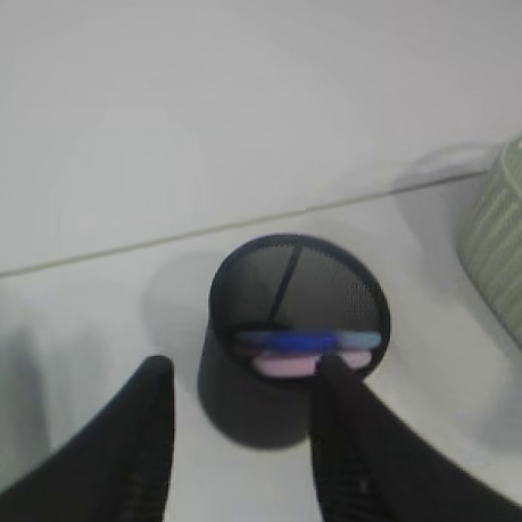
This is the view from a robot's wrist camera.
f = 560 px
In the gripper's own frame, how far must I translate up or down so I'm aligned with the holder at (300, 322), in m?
Down 0.079 m
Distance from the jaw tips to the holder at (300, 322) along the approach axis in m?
0.175 m
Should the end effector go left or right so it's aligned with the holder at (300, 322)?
Right
